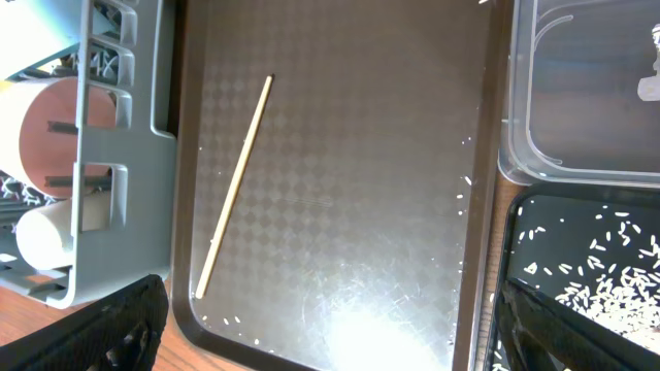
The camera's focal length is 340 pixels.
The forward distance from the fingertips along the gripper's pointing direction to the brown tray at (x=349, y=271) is 16.1 cm.
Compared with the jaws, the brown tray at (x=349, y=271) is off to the right.
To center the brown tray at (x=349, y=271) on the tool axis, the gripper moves 1.8 cm right and 11.9 cm down.
